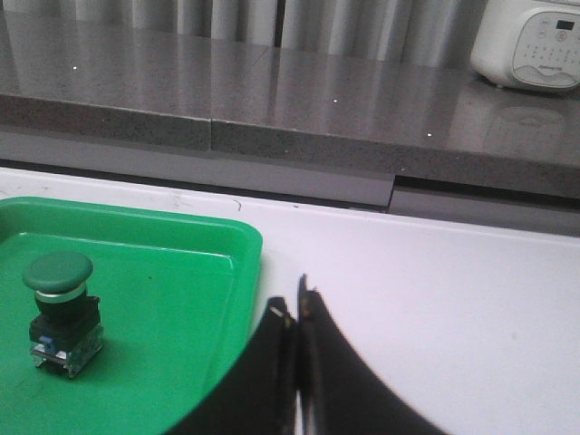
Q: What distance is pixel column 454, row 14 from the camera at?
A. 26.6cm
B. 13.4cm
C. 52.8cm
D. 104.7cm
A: D
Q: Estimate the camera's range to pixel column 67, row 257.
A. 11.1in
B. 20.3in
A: A
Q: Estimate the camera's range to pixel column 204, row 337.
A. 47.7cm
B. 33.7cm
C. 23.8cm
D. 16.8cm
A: B
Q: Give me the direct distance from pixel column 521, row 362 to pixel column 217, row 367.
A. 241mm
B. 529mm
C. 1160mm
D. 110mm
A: A
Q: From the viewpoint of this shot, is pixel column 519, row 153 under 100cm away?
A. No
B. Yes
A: B
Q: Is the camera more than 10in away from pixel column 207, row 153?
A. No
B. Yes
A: B
